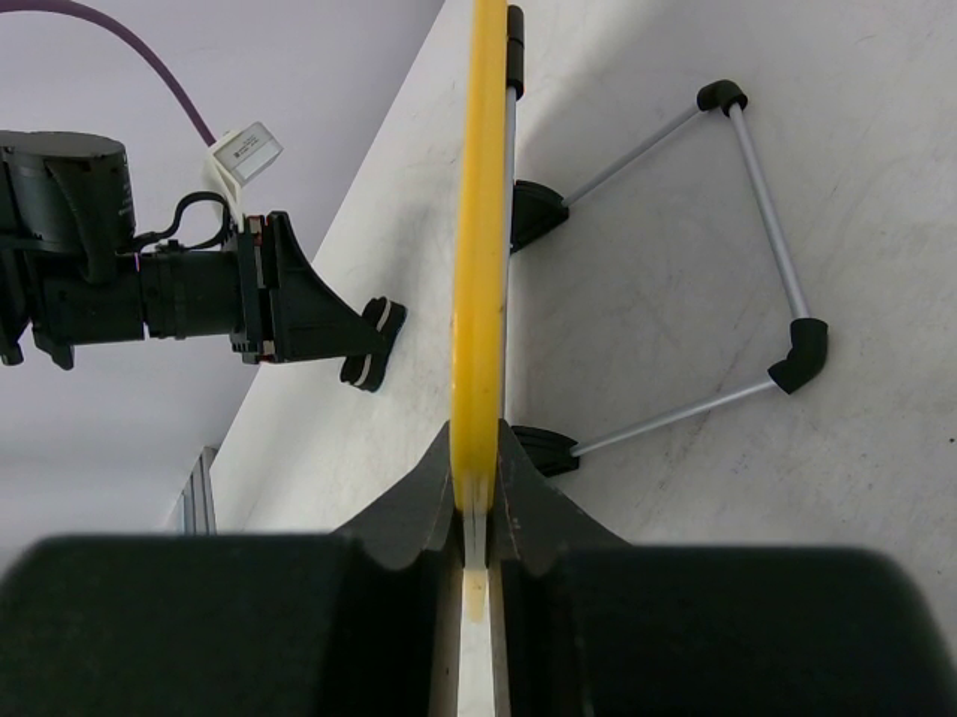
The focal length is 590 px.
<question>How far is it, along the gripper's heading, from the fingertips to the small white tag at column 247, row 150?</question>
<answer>Approximately 10.5 in</answer>
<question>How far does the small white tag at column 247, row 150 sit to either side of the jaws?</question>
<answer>Left by 5.9 in</answer>
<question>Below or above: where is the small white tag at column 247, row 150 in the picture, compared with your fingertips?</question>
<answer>Above</answer>
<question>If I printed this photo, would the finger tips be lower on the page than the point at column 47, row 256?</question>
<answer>Yes</answer>
